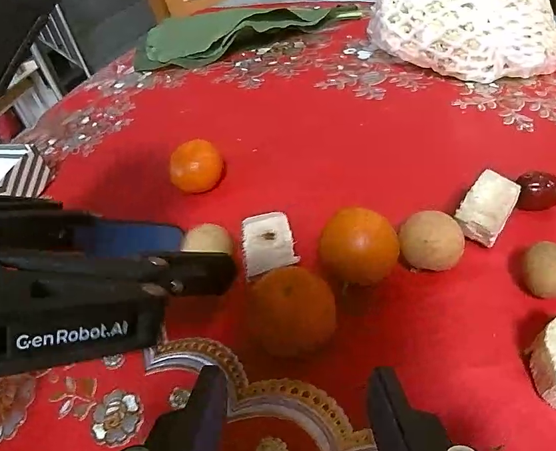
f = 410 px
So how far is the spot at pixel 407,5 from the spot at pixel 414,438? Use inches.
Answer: 11.8 in.
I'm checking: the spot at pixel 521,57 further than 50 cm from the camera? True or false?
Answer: False.
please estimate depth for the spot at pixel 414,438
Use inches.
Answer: 2.9 in.
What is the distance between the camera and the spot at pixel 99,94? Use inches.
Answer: 17.0 in.
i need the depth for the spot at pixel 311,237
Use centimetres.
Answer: 20.0 cm.
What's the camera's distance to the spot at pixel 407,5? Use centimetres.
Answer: 27.1 cm.
